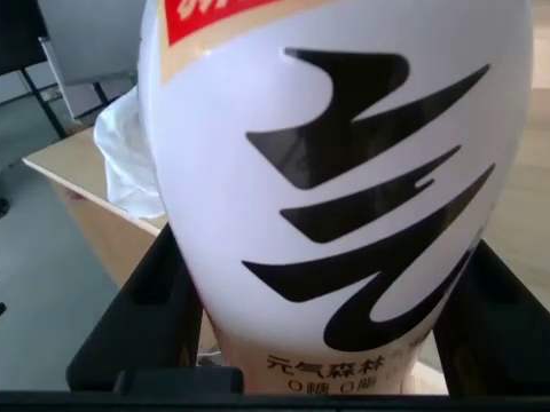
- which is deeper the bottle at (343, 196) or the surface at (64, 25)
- The surface at (64, 25)
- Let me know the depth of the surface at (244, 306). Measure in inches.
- 3 inches
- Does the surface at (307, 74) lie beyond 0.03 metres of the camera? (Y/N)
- Y
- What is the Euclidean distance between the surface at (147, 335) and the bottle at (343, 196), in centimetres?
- 5 centimetres
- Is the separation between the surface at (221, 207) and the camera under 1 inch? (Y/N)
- N
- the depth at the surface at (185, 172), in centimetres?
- 6 centimetres
